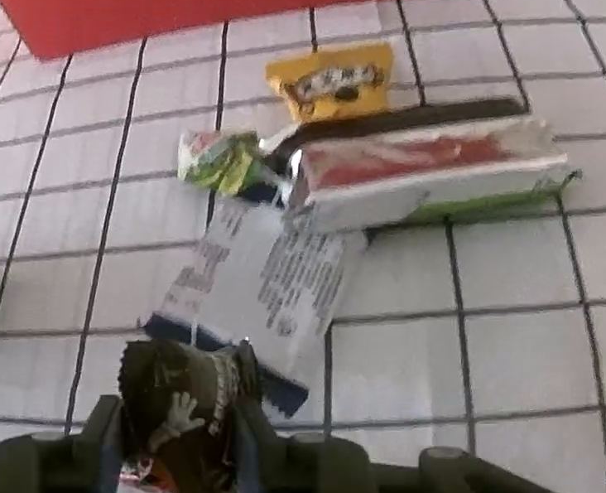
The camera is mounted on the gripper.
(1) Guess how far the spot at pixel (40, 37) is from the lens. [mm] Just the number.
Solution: 317
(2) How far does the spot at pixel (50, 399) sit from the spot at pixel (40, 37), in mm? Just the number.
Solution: 214
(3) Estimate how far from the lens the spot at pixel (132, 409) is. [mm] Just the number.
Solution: 127
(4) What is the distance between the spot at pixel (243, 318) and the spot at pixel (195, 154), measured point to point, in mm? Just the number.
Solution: 83
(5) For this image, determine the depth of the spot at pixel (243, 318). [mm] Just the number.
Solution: 204
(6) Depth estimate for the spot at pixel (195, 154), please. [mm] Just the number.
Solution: 253
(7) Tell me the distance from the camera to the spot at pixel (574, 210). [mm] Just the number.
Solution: 227
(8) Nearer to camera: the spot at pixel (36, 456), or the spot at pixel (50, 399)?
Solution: spot at pixel (36, 456)
